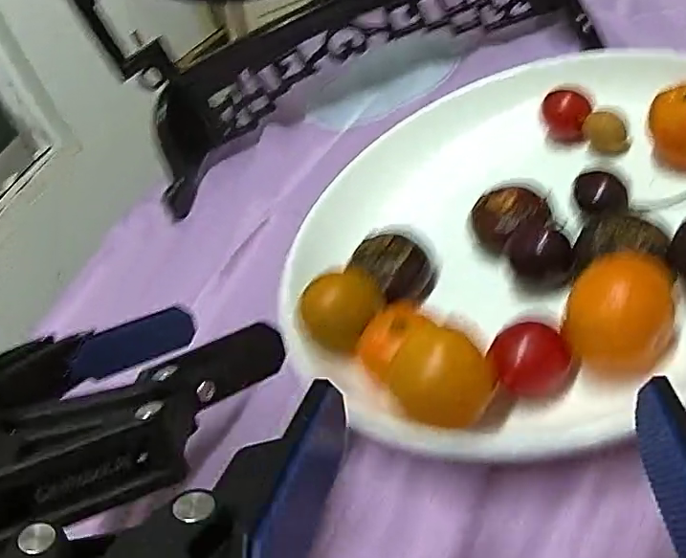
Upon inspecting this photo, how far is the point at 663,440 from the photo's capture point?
94mm

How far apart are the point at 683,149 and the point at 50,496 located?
0.28m

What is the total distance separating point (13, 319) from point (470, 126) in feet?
4.03

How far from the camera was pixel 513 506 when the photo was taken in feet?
0.62

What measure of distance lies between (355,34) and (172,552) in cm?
46.7

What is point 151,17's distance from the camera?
133.7cm

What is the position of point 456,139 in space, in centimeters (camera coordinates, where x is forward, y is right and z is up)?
(34.4, 6.7, 8.4)

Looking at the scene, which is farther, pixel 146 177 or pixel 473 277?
pixel 146 177

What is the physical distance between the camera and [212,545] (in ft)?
0.27

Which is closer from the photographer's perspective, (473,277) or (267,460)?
(267,460)

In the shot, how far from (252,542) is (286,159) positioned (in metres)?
0.43

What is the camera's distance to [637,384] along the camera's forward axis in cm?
18.6

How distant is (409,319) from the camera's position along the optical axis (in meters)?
0.23

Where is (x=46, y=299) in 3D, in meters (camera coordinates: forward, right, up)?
(1.266, -0.708, -0.056)

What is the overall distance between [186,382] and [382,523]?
9.6cm

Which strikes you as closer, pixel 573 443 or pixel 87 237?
pixel 573 443

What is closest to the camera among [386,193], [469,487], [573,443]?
[573,443]

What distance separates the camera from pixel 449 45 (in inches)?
19.26

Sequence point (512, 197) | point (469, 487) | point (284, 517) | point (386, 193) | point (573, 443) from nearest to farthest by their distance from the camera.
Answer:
1. point (284, 517)
2. point (573, 443)
3. point (469, 487)
4. point (512, 197)
5. point (386, 193)

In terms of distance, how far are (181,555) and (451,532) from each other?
0.14 meters

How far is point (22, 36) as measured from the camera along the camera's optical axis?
1.15 meters

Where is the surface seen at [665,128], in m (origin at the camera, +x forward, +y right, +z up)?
(0.236, 0.147, 0.070)

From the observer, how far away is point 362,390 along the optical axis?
0.760 ft
